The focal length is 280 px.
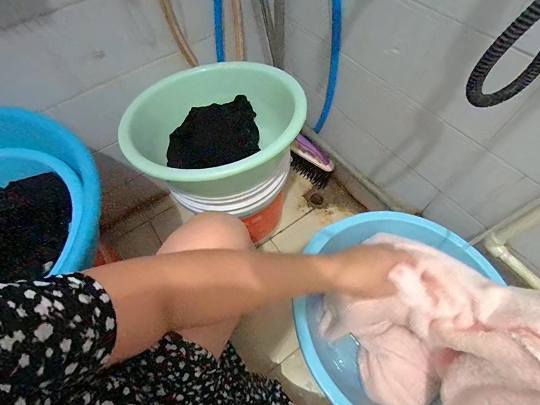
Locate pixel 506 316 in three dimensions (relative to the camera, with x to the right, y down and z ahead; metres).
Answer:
(0.280, 0.135, 0.334)

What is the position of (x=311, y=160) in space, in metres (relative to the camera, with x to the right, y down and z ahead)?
(0.135, -0.136, 0.908)

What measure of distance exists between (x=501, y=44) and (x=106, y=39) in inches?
25.63

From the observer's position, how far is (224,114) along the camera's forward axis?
0.619 m

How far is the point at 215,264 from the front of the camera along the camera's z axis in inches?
12.36

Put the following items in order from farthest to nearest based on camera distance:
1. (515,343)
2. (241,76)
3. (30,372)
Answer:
(241,76) > (515,343) > (30,372)

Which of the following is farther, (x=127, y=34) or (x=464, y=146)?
(x=127, y=34)

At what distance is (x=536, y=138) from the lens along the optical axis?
402 millimetres

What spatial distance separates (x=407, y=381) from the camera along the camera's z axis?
0.463 meters

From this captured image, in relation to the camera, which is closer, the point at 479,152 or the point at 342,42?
the point at 479,152

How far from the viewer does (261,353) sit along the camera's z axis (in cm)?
74.0

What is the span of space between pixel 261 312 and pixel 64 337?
596 millimetres

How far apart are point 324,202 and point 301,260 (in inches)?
25.40

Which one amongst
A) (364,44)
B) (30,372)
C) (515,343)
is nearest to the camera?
(30,372)

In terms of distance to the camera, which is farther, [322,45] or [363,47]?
[322,45]

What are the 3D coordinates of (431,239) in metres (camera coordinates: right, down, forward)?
(0.302, 0.068, 0.524)

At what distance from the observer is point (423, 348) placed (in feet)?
1.549

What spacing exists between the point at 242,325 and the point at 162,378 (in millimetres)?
417

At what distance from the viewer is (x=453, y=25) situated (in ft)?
1.369

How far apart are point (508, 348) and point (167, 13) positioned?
2.568 feet

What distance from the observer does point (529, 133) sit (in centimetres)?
40.5

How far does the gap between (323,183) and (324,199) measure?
0.060m

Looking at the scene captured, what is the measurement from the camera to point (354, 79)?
64.4cm
